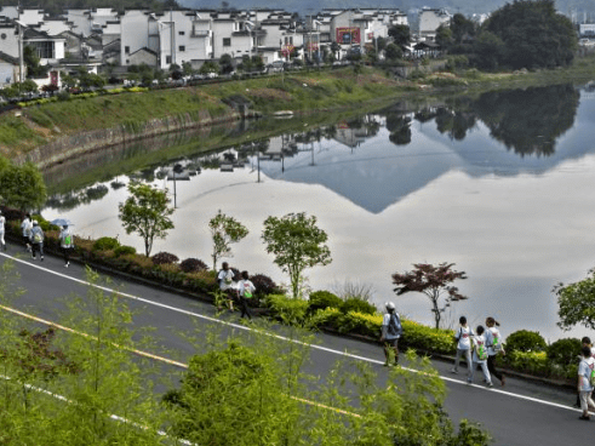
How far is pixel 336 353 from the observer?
20063 millimetres

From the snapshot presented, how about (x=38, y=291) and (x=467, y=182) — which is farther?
(x=467, y=182)

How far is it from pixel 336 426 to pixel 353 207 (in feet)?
128

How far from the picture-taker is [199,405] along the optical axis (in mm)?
10331

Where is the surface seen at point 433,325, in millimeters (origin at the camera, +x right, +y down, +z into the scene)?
(3455, 2596, 28079)

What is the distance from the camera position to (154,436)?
9.45 m

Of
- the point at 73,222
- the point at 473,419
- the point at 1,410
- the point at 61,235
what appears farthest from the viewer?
the point at 73,222

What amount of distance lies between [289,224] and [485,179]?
31.8 m

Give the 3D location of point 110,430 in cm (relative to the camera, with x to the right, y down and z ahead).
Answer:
(-154, 172, 939)

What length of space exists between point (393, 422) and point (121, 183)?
146ft

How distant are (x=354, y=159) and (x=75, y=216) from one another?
24077 mm

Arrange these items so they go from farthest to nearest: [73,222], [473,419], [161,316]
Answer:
[73,222] → [161,316] → [473,419]

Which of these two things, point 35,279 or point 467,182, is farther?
point 467,182

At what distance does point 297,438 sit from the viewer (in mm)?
10109

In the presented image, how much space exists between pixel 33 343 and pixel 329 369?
26.5 ft

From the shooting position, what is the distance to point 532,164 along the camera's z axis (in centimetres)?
6182

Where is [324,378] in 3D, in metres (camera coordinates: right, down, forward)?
(0.44, 2.50, 17.96)

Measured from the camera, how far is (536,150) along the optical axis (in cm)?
6756

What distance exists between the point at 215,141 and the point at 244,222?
99.3ft

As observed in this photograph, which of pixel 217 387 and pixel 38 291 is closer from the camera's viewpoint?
pixel 217 387

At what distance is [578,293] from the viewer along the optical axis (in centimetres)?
2044

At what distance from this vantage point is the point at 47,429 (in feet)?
30.0

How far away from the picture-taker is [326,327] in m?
21.6
